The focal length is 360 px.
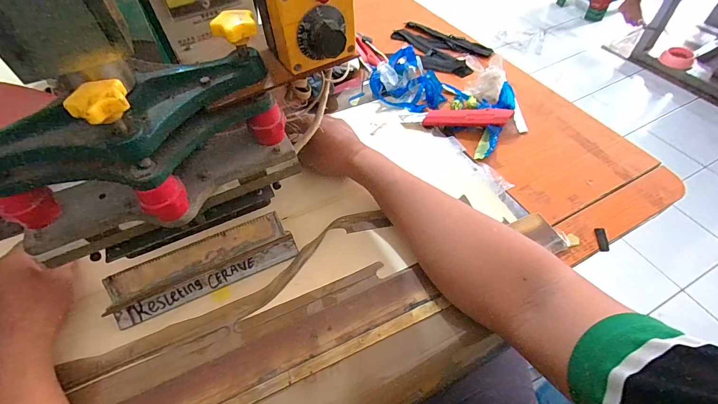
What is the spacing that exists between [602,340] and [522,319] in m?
0.071

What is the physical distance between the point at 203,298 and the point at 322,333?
14.8 cm

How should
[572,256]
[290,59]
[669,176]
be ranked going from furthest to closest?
[669,176], [572,256], [290,59]

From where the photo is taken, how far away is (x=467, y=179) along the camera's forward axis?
499mm

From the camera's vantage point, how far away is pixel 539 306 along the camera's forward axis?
32.1 cm

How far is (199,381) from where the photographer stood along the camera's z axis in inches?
14.05

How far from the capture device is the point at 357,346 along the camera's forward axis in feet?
1.208

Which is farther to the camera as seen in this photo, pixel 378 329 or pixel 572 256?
pixel 572 256

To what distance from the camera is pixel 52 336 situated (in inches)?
13.84

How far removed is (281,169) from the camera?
0.394 meters

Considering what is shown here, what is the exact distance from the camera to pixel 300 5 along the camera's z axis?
296mm

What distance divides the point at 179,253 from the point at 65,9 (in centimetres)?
25.0

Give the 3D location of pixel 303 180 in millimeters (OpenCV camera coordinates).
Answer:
(-80, -30, 512)

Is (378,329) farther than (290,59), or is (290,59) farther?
(378,329)

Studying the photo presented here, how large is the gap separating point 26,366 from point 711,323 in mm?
1702

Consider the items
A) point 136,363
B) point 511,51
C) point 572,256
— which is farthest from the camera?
point 511,51

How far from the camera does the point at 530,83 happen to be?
2.049 feet

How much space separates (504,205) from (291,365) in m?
0.320

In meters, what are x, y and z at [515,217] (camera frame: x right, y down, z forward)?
(0.200, 0.020, 0.456)

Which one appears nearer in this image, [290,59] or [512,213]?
[290,59]

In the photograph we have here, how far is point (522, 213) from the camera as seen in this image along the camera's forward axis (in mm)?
460

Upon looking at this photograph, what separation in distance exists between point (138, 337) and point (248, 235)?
15.6 centimetres

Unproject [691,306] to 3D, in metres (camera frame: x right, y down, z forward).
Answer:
(1.126, 0.353, 1.208)
